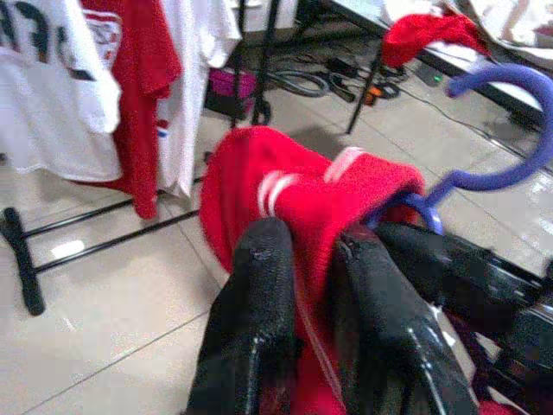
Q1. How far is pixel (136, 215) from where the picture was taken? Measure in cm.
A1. Around 111.1 cm.

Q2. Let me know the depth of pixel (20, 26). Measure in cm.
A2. Around 56.1 cm.

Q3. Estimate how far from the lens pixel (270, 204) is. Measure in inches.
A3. Around 4.1 in.

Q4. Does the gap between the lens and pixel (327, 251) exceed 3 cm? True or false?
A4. True.

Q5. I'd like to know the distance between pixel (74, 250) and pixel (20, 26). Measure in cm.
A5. Around 62.7 cm.

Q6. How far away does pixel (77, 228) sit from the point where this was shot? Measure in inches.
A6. Around 41.2 in.

